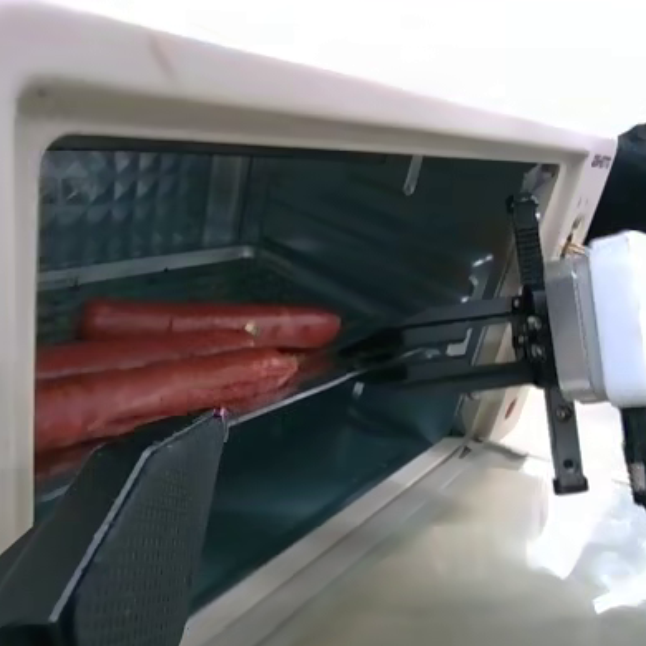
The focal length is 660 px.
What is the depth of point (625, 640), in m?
0.29
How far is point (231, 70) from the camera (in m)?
0.14
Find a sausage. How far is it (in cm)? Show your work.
Location: (279, 327)
Opposite edges: (82, 317), (340, 329)
Apparent size = √((340 − 82)² + (329 − 317)²) = 258 px
Actual size ≈ 11.8 cm
Distance = focal length × actual size ÷ apparent size = 660 × 11.8 ÷ 258 = 30.2 cm
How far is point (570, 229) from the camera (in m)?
0.35
